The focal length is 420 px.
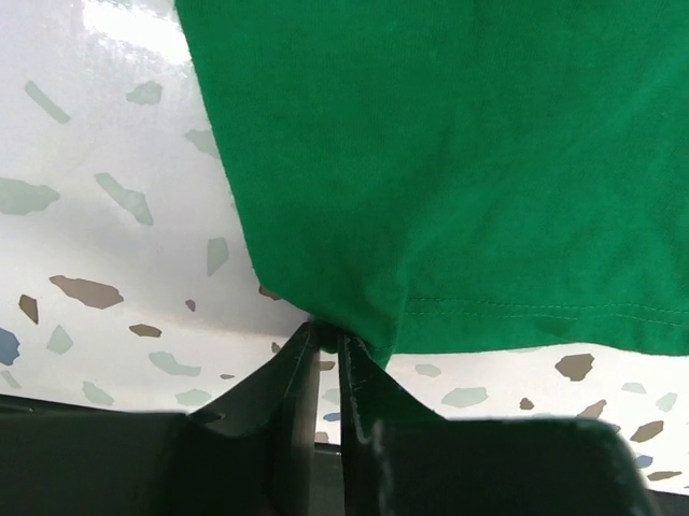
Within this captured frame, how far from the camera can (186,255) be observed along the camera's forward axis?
5.04 inches

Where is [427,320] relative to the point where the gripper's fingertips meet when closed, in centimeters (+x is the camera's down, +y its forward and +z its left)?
(-0.3, 0.2, -3.6)

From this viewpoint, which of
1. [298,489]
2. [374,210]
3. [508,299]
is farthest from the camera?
[508,299]

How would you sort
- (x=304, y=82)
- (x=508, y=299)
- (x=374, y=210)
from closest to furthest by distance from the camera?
(x=304, y=82) < (x=374, y=210) < (x=508, y=299)

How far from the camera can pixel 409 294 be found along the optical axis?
14.5cm

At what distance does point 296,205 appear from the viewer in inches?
4.72

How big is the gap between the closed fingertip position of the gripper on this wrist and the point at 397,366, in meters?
0.036

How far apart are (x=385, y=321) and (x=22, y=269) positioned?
11.6 cm

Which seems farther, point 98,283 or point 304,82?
point 98,283

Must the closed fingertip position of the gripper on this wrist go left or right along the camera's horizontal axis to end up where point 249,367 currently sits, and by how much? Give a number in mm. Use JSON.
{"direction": "left", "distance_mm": 31}

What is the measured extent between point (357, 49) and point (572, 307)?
115mm

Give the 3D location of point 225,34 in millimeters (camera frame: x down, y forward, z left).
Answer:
(-50, 93, 28)

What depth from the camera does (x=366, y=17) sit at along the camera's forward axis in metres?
0.092

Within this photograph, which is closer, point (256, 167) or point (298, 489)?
point (298, 489)

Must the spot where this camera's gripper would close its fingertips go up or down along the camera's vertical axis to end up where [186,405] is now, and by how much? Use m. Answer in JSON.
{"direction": "down", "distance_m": 0.035}

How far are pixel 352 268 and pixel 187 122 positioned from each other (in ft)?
0.207

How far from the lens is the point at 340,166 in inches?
4.45

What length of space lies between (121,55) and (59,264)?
0.226 feet

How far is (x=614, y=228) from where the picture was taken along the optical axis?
0.131 m

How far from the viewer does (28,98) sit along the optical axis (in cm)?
9.8

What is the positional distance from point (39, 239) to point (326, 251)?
84 millimetres

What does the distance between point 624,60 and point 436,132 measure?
0.151ft

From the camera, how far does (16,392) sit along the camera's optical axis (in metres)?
0.161

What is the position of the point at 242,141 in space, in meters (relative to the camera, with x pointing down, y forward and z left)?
(-0.031, 0.107, 0.028)

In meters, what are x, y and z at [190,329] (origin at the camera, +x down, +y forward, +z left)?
(0.024, 0.147, 0.057)

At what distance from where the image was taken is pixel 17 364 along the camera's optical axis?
0.152 meters

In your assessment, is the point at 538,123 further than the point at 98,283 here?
No
